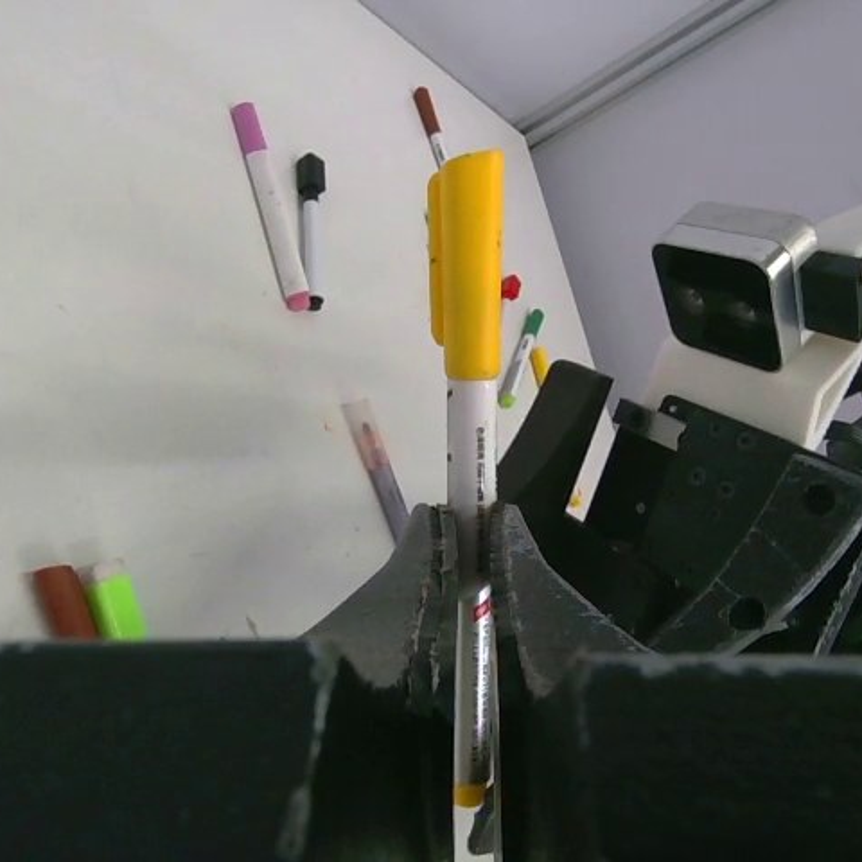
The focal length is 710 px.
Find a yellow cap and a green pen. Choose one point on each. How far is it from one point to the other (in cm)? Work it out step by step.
Yellow cap: at (469, 207), depth ≈ 12.7 cm
Green pen: at (114, 606), depth ≈ 23.9 cm
Difference across the image ≈ 15.8 cm
Depth difference = 23.9 - 12.7 = 11.2 cm
Total distance = sqrt(difference across the image^2 + depth difference^2) = sqrt(15.8^2 + 11.2^2) = 19.4 cm
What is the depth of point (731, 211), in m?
0.205
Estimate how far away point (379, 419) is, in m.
0.413
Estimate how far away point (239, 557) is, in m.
0.302
